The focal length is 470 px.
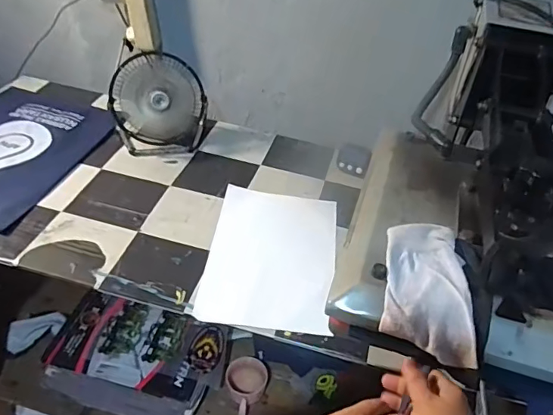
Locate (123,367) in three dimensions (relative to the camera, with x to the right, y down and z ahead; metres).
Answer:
(-0.329, 0.346, 1.030)

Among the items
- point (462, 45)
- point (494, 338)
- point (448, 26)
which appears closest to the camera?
point (494, 338)

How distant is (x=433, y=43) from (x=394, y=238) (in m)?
0.56

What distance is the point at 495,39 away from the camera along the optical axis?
699mm

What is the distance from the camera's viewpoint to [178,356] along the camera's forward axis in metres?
1.05

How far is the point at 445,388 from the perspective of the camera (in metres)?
0.45

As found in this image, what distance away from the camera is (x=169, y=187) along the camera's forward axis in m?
0.91

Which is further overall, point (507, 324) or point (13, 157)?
point (13, 157)

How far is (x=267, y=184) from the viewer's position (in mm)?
944

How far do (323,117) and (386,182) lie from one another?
48.2 cm

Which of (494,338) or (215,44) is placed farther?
(215,44)

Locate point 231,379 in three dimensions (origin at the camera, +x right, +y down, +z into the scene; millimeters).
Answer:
(-100, 389, 1063)

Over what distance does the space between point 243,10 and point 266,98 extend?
20.3 cm

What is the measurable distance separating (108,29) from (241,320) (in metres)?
0.82

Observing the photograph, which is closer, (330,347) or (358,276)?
(358,276)

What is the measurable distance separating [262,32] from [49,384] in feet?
2.93

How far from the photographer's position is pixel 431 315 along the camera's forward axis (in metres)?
0.47

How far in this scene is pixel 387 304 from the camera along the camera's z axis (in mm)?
486

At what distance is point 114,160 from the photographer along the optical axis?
966 millimetres

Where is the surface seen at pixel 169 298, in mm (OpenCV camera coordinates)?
(-163, 139, 722)

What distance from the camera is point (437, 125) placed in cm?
101.8

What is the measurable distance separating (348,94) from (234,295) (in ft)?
1.78

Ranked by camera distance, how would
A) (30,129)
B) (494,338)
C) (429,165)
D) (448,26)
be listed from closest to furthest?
(494,338), (429,165), (448,26), (30,129)
